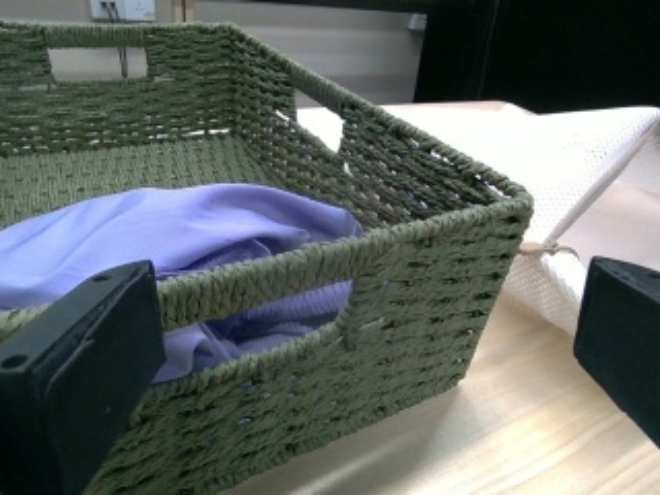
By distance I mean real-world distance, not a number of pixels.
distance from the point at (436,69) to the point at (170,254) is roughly 1550 mm
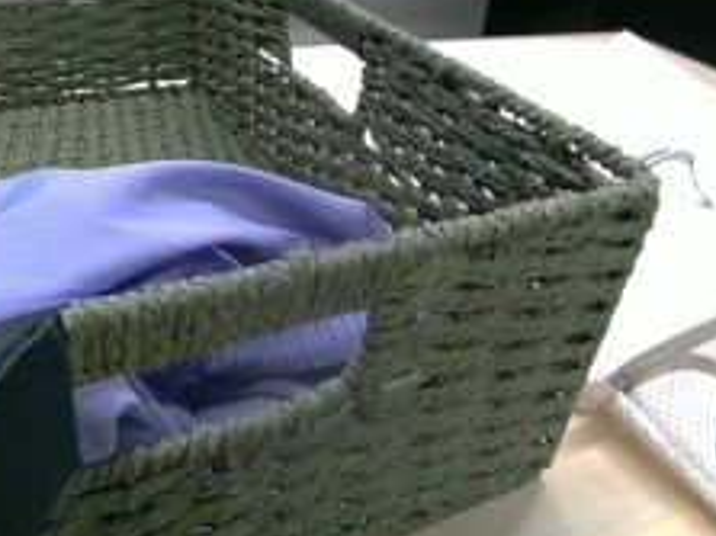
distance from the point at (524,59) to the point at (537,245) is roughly 504 mm
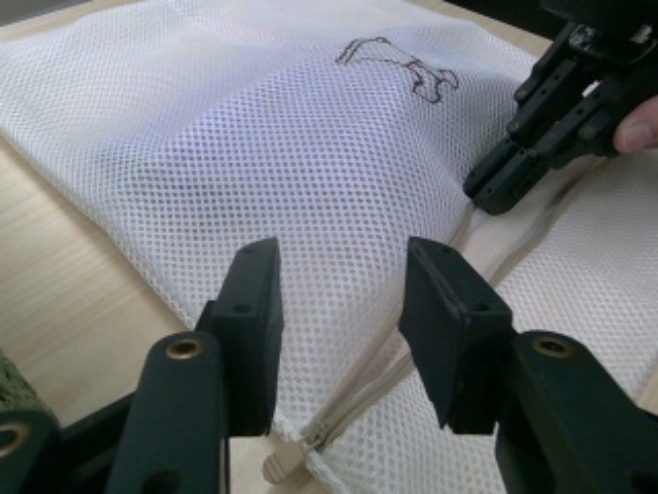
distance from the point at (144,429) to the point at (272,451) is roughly 137 mm
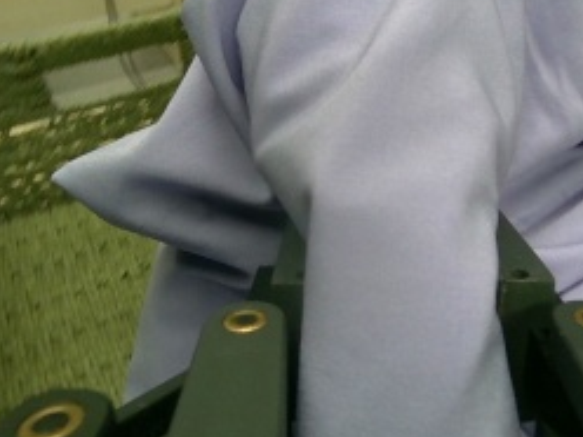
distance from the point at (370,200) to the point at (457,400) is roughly 30 mm
